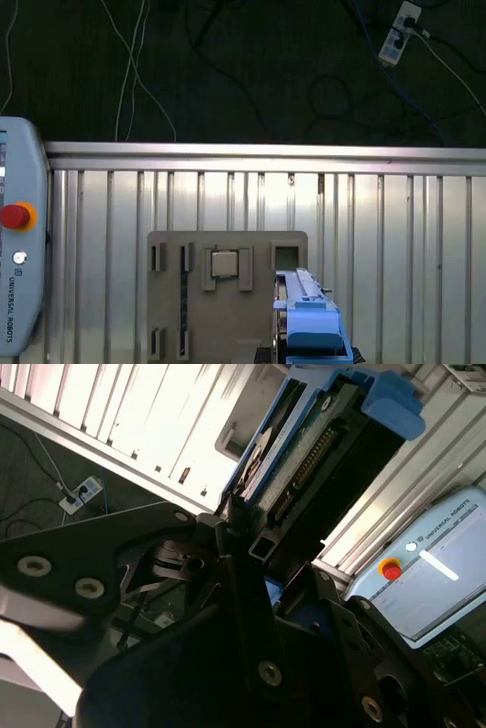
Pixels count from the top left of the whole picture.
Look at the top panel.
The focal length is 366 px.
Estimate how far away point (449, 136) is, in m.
1.343
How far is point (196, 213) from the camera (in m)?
0.483
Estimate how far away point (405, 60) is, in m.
1.333
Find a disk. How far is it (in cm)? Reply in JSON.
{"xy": [306, 303], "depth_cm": 13.8}
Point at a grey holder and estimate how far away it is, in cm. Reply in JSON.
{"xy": [187, 303], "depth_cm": 47.0}
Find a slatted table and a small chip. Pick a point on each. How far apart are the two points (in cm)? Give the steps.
Slatted table: at (448, 293), depth ≈ 48.7 cm
Small chip: at (224, 264), depth ≈ 46.3 cm
Offset in the image plane ≈ 30.1 cm
Depth offset = 48.7 − 46.3 = 2.4 cm
Total distance = √(offset in the image plane² + depth offset²) = √(30.1² + 2.4²) = 30.2 cm
